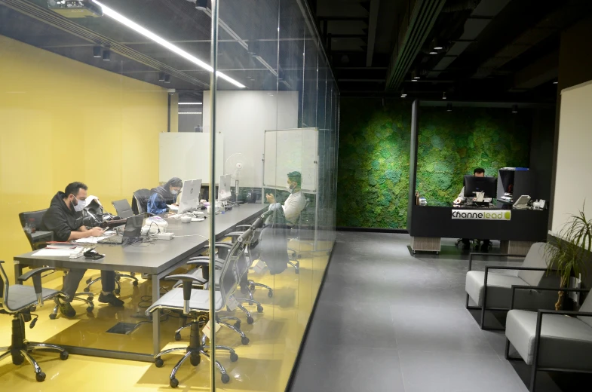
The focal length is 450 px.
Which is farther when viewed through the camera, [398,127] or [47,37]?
[398,127]

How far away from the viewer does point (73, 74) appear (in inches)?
67.0

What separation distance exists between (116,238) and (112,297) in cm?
55

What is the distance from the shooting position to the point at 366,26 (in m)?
7.23

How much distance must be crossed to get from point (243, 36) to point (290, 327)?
7.07 ft

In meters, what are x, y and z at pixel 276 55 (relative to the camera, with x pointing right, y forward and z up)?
(-0.12, 2.69, 0.85)

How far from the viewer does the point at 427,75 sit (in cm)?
941

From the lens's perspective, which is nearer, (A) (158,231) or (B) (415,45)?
(A) (158,231)

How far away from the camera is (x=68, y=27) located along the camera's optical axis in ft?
5.49

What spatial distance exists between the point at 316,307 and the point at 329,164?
2.57 meters

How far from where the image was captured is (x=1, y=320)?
6.81ft

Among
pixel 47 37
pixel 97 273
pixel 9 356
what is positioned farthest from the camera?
pixel 97 273

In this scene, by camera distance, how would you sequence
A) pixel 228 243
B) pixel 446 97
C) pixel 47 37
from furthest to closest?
pixel 446 97 > pixel 228 243 > pixel 47 37

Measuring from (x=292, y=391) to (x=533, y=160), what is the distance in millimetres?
9481

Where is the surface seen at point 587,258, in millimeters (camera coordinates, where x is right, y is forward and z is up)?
(2918, 4457, -630)

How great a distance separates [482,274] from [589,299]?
4.72 feet

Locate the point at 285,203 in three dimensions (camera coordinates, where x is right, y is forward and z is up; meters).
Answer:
(-0.07, 3.01, -0.05)

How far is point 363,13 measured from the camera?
21.6 feet

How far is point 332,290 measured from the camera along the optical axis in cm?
605

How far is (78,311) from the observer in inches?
114

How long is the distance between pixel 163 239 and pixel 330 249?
15.1ft

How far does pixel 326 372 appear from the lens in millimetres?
3674

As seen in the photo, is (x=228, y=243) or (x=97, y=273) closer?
(x=228, y=243)
